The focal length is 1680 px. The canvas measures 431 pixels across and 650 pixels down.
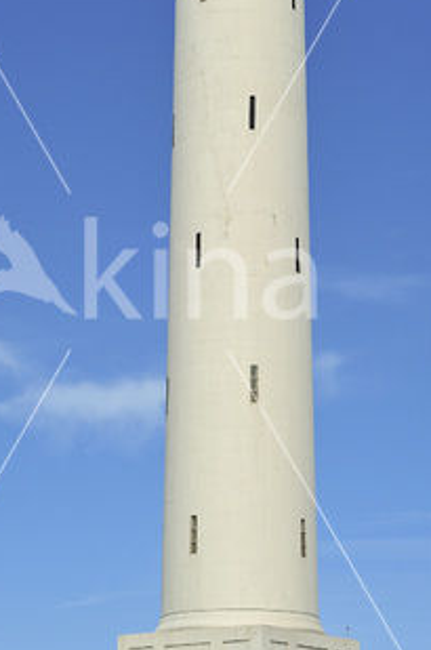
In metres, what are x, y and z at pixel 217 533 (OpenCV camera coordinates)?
(0.06, 6.19, 50.23)

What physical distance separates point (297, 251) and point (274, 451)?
639 cm

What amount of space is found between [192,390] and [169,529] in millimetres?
4290

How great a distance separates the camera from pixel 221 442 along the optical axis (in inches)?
1999

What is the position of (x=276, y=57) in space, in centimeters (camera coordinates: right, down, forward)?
(194, -849, 5331)

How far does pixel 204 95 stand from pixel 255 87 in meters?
1.62

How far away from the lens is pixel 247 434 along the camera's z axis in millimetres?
50678

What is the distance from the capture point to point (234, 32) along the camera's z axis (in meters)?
53.0

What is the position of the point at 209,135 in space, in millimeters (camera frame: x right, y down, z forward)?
(-196, -5939, 52590)

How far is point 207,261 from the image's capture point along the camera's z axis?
51964 millimetres

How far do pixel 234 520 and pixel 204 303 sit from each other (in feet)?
21.9

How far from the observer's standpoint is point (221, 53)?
53.0 metres

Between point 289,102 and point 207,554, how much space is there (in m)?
14.5

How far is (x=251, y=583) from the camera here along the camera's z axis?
4985 centimetres

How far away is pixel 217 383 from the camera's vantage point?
5110cm

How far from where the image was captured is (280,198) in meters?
52.4

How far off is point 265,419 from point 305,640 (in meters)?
6.59

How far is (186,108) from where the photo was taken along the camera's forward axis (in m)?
53.5
